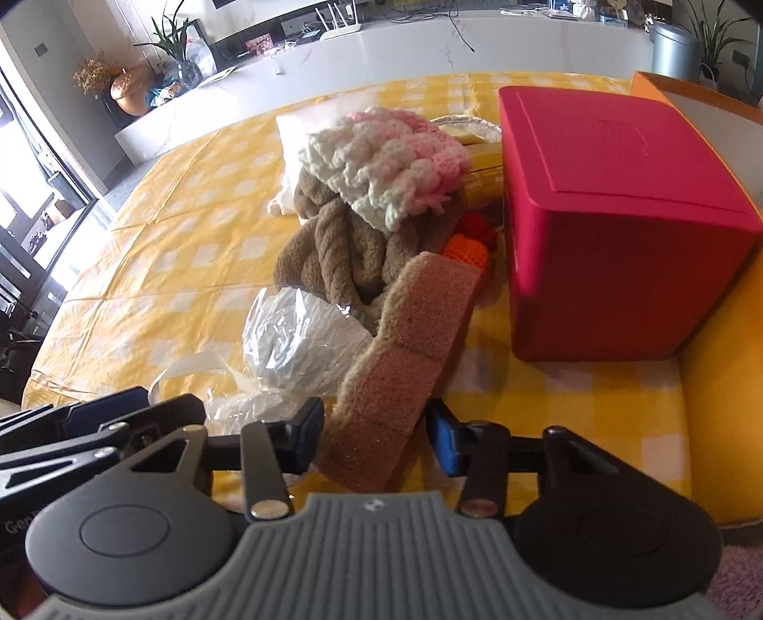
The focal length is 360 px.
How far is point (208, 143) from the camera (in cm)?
53.2
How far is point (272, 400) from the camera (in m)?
0.165
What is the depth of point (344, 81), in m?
1.441
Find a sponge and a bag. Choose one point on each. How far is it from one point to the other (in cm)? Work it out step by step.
Sponge: pixel (401, 353), depth ≈ 14.8 cm
Bag: pixel (296, 339), depth ≈ 17.6 cm
Gap across the image ≈ 5.1 cm
Depth gap = 17.6 − 14.8 = 2.8 cm
Distance = √(gap across the image² + depth gap²) = √(5.1² + 2.8²) = 5.8 cm
